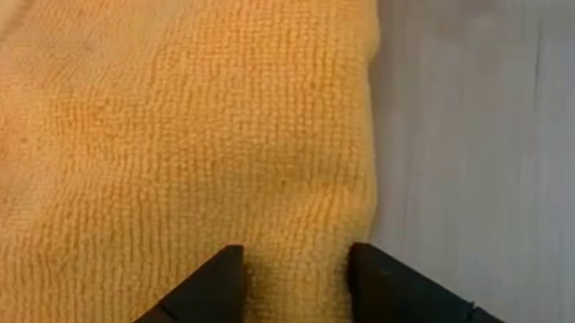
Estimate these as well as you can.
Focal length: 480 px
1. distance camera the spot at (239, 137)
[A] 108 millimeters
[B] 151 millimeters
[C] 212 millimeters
A
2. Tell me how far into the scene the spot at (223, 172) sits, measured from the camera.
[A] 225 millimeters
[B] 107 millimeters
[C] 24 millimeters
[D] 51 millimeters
B
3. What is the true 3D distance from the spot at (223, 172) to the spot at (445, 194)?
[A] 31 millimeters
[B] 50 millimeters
B
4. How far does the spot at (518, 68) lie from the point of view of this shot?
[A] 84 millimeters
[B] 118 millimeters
B
